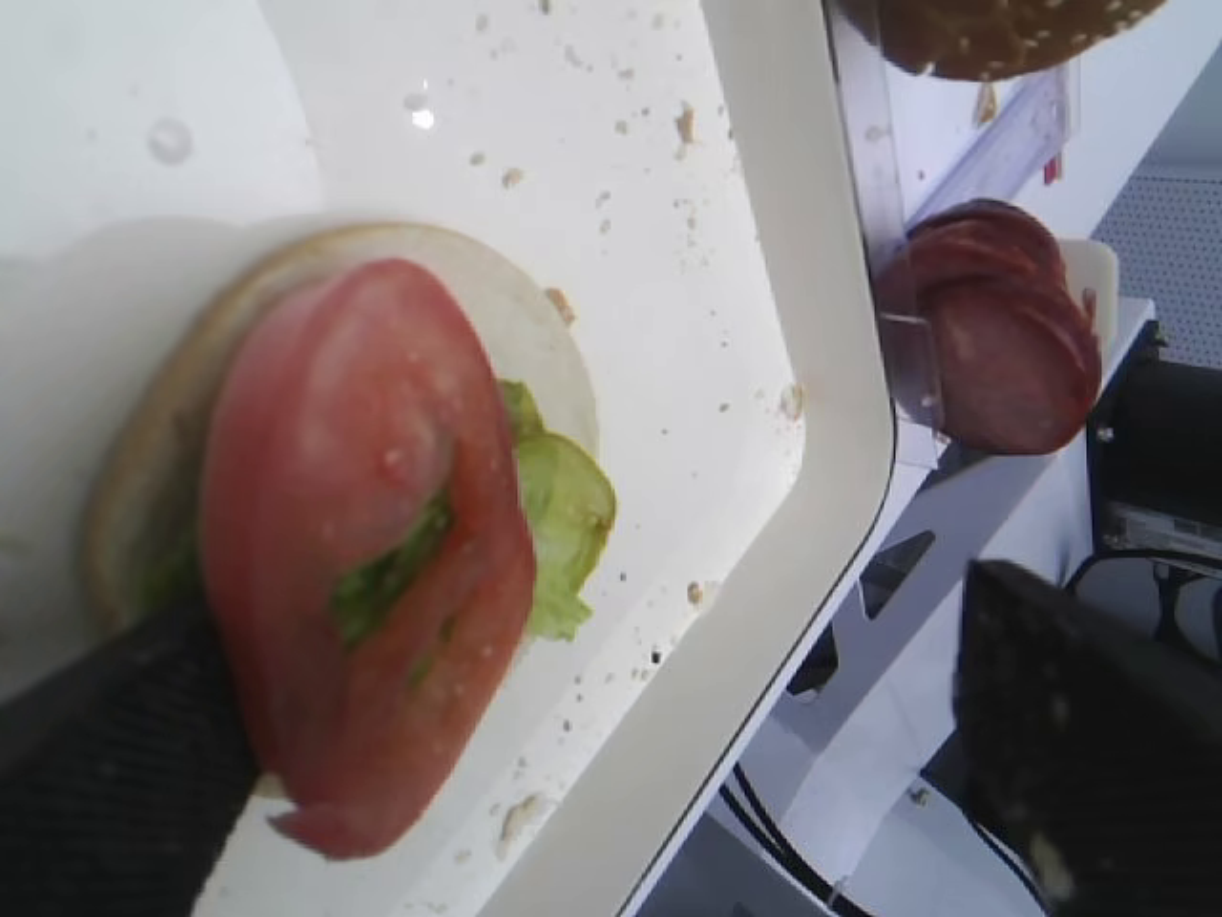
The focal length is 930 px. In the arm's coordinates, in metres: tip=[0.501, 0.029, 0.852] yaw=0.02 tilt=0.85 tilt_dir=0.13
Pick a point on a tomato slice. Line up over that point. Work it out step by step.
Tomato slice: pixel (365, 572)
Spot straight below the gripper: (498, 575)
Gap right in the image ≈ -0.022 m
Gap up in the image ≈ 0.009 m
Image right, in the arm's axes = (cos(yaw), sin(yaw)) = (cos(0.02), sin(0.02)) = (1.000, 0.020)
Image up, in the arm's axes = (-sin(yaw), cos(yaw)) = (-0.020, 1.000)
Move = gap right × image right + gap up × image up = -0.022 × (1.000, 0.020) + 0.009 × (-0.020, 1.000) = (-0.022, 0.009) m
New position = tip + move = (0.501, 0.029) + (-0.022, 0.009) = (0.479, 0.038) m
Distance to move = √((-0.022)² + 0.009²) = 0.024 m
Lined up to begin with (within 0.02 m)? 0.024 ≥ 0.02, so no
